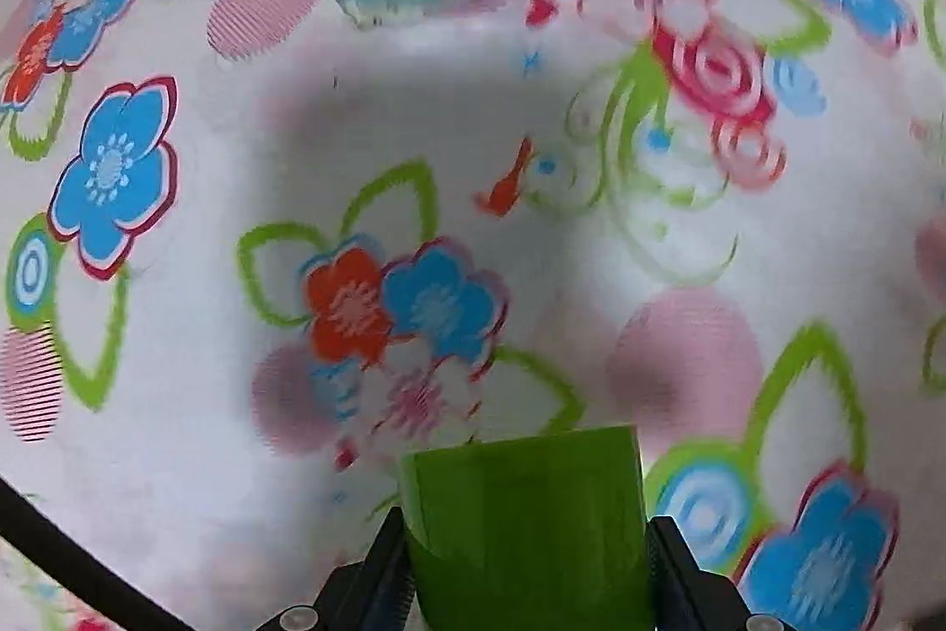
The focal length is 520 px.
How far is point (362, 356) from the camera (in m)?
0.165
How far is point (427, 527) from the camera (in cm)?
9.1
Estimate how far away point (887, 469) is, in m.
0.176
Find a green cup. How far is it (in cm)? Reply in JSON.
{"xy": [529, 556], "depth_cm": 8.5}
